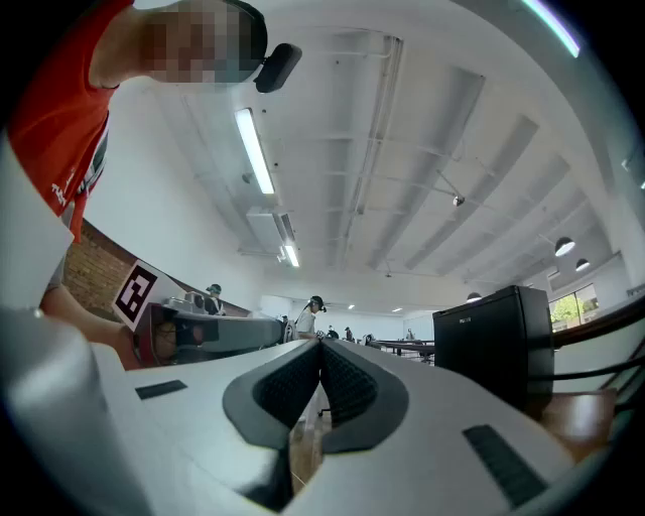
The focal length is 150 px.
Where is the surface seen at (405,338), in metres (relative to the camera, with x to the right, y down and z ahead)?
(3.254, 3.027, 5.177)

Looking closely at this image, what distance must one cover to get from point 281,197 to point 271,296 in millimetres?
3801

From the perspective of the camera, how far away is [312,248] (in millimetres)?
4587

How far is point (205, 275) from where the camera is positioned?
288.7 centimetres

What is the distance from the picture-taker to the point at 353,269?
5568mm

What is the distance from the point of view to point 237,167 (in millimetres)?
2219

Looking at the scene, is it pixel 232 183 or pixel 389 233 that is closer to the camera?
pixel 232 183

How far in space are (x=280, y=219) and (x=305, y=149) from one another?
4.116 ft

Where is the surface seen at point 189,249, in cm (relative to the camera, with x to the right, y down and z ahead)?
(-263.3, -23.1, 246.0)

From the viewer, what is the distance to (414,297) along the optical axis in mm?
5119

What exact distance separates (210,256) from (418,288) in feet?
21.898

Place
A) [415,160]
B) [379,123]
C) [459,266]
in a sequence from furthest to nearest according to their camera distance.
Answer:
[459,266] > [415,160] > [379,123]

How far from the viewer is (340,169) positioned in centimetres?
236.9

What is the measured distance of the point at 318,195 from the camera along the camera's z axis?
2.888 metres

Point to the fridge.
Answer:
(493, 341)

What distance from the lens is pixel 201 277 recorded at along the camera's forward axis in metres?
2.776

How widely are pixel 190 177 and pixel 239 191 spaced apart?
104.6cm

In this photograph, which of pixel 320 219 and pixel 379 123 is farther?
pixel 320 219
